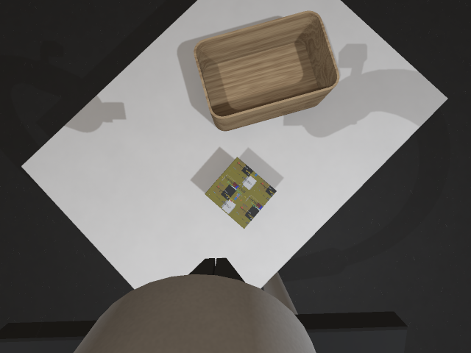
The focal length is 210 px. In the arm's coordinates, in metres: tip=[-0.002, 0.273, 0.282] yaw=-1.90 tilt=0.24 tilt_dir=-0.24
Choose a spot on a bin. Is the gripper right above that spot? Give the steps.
Bin: at (266, 70)
Where the gripper would land: (232, 209)
Gap right in the image ≈ 0.078 m
Gap up in the image ≈ 0.290 m
Image right, in the arm's axes = (cos(yaw), sin(yaw)) = (cos(-1.90), sin(-1.90)) = (-0.323, -0.946)
Image up, in the arm's axes = (-sin(yaw), cos(yaw)) = (0.946, -0.323)
Move = gap right × image right + gap up × image up = 0.078 × (-0.323, -0.946) + 0.290 × (0.946, -0.323) = (0.249, -0.167) m
Goal = tip + move = (-0.002, 0.273) + (0.249, -0.167) = (0.247, 0.106) m
Distance to move = √(0.249² + (-0.167)²) = 0.300 m
Lined up (within 0.02 m)? 0.300 ≥ 0.02, so no
